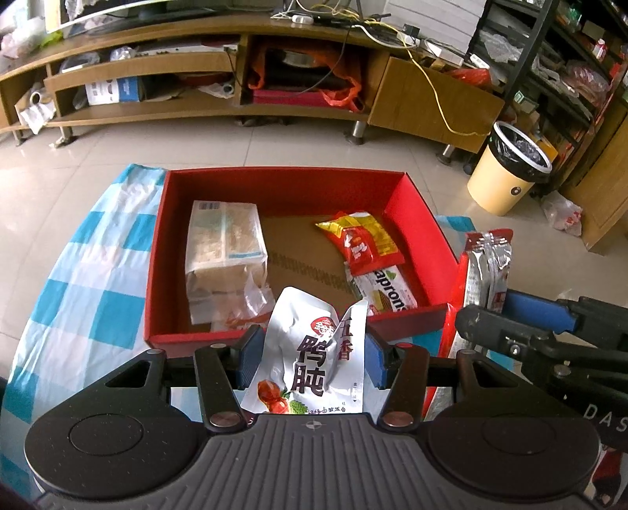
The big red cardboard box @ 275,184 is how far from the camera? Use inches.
The depth is 12.5 inches.
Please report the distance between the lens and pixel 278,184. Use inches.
It's 12.5 inches away.
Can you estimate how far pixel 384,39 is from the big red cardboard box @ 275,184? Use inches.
About 28.0 inches, straight-line.
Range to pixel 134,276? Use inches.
10.6 inches from the camera.
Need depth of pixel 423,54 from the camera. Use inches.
25.7 inches, roughly.
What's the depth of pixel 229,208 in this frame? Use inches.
Around 11.6 inches.
